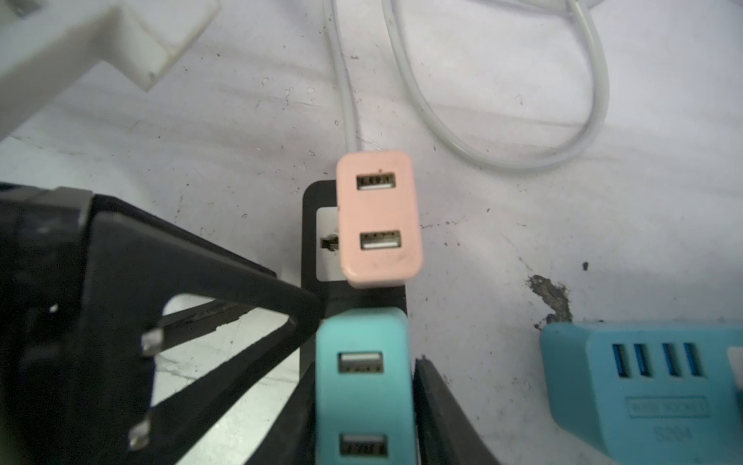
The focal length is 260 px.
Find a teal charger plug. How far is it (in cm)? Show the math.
Position in the image: (365, 414)
Edge pixels: (316, 386), (411, 386)
Span in the image = 411 - 316 = 95 px
Real span ≈ 2.5 cm
Depth = focal length * real span / span in the image = 260 * 2.5 / 95 = 6.8 cm
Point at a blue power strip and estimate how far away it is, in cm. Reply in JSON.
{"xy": [646, 396], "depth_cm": 10.9}
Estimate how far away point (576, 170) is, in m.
0.168
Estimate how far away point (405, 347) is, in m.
0.070
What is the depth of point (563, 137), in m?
0.173
